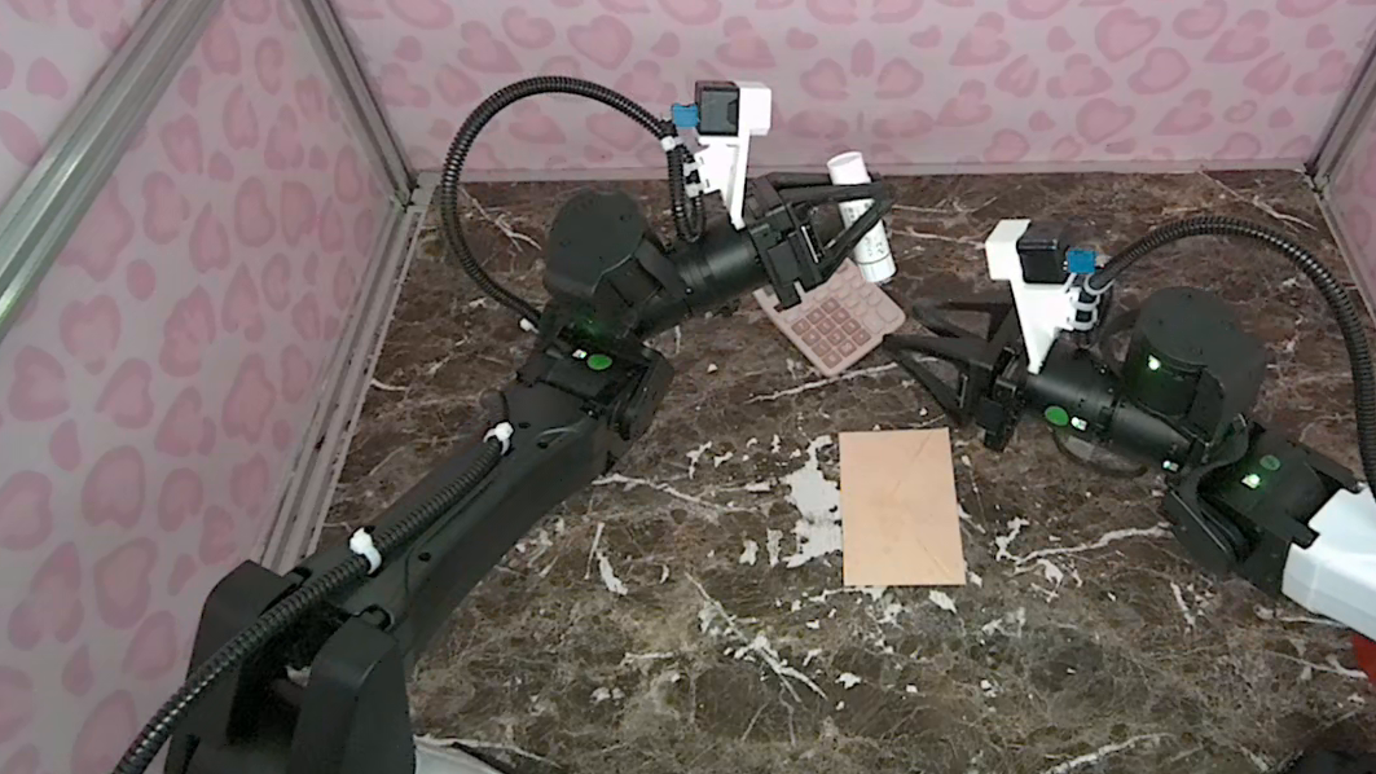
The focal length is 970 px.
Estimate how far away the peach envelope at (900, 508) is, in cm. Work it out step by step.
Edge pixels: (842, 511), (959, 505)
True span ≈ 11.2 cm
Span in the image = √((959 − 842)² + (511 − 505)²) = 117 px
Depth = focal length × true span ÷ span in the image = 970 × 11.2 ÷ 117 = 92.9 cm
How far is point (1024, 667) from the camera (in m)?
0.849
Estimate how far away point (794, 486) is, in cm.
96.0
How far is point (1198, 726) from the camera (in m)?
0.814
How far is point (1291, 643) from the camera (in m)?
0.858
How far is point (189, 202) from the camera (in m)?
0.882
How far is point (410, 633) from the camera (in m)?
0.456
